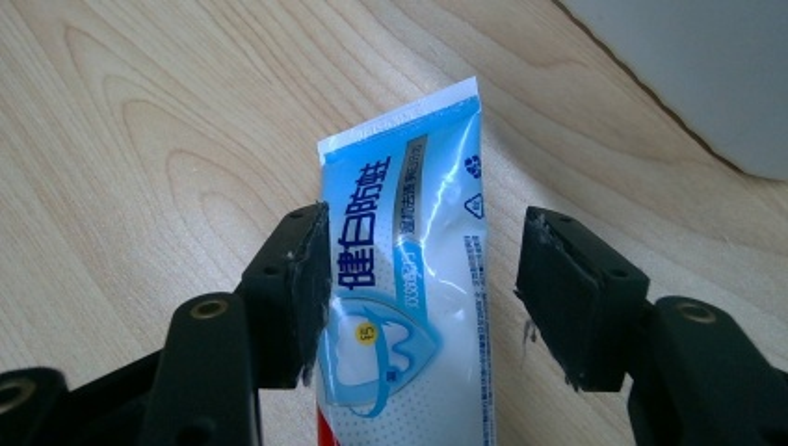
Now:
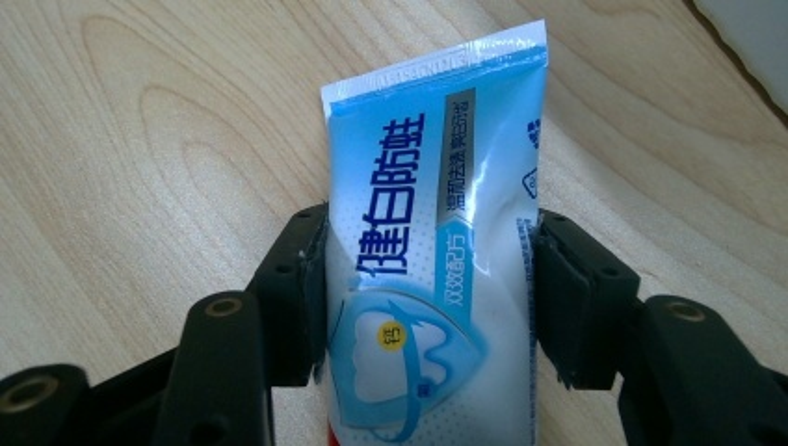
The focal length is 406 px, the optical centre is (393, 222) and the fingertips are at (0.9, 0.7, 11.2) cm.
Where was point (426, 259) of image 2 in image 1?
[388, 273]
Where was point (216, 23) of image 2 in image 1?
[226, 97]
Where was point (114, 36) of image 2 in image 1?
[147, 114]
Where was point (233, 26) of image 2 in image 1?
[239, 99]
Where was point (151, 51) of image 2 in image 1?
[176, 123]
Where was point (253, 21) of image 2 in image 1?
[255, 94]
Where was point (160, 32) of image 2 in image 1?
[183, 108]
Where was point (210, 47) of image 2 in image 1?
[222, 117]
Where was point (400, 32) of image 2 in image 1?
[374, 94]
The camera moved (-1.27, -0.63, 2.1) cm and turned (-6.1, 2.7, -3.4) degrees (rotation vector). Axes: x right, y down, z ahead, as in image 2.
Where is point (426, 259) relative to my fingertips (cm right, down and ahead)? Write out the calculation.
Match in image 1: (388, 273)
Lens distortion: small
Without the rotation = (388, 273) rotated by (6.1, -2.7, 3.4) degrees = (367, 229)
Parallax in x = 367 - 426 = -59 px
Pixels from centre = 367 - 393 = -26 px
Depth = (focal length · move right - pixels from centre · move ahead) / parallax = (406 · (-1.27) - (-26) · 2.1) / (-59) = (-515.62 - (-54.6)) / (-59) = -461.02 / (-59) = 7.8 cm
Right of the camera = (x - centre x) · depth / focal length = (426 - 393) · 7.8 / 406 = 0.6 cm
Down from the camera = (y - centre y) · depth / focal length = (259 - 222) · 7.8 / 406 = 0.7 cm
From the fingertips = (right, down, depth) - fingertips = (0.6, 0.7, 7.8) - (0.9, 0.7, 11.2) = (-0.3, 0.0, -3.4) cm
Is that point where the fingertips would close? maybe
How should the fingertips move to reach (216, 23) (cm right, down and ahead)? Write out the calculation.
Match in image 1: (226, 97)
Lens distortion: small
Without the rotation = (226, 97) rotated by (6.1, -2.7, 3.4) degrees = (205, 34)
Parallax in x = 205 - 216 = -11 px
Pixels from centre = 205 - 393 = -188 px
Depth = (focal length · move right - pixels from centre · move ahead) / parallax = (406 · (-1.27) - (-188) · 2.1) / (-11) = (-515.62 - (-394.8)) / (-11) = -120.82 / (-11) = 11.0 cm
Right of the camera = (x - centre x) · depth / focal length = (216 - 393) · 11.0 / 406 = -4.8 cm
Down from the camera = (y - centre y) · depth / focal length = (23 - 222) · 11.0 / 406 = -5.4 cm
From the fingertips = (right, down, depth) - fingertips = (-4.8, -5.4, 11.0) - (0.9, 0.7, 11.2) = (-5.7, -6.1, -0.2) cm
Is that point where the fingertips would close? no
